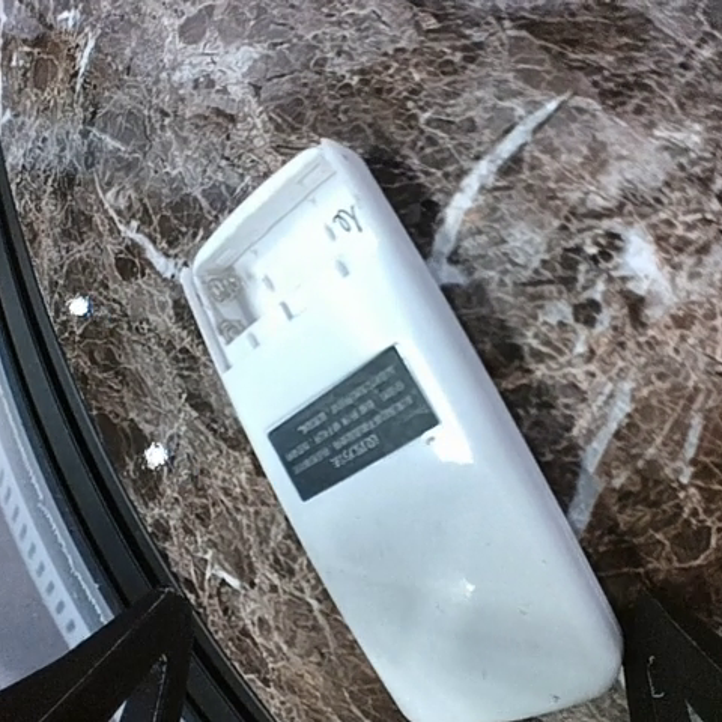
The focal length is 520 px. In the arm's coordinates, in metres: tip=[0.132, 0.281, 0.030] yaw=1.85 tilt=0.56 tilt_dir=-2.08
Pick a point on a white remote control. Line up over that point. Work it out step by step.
White remote control: pixel (415, 497)
Going straight down, the gripper lands at: (411, 620)
Offset right in the picture ≈ 0.001 m
Offset up in the picture ≈ 0.028 m
Picture right, in the arm's axes = (cos(yaw), sin(yaw)) = (cos(1.85), sin(1.85)) = (-0.276, 0.961)
Picture up, in the arm's axes = (-sin(yaw), cos(yaw)) = (-0.961, -0.276)
Move = offset right × picture right + offset up × picture up = 0.001 × (-0.276, 0.961) + 0.028 × (-0.961, -0.276) = (-0.027, -0.007) m
Goal = tip + move = (0.132, 0.281) + (-0.027, -0.007) = (0.105, 0.274) m
Distance to move = √((-0.027)² + (-0.007)²) = 0.028 m
Already lined up (within 0.02 m)? 0.028 ≥ 0.02, so no
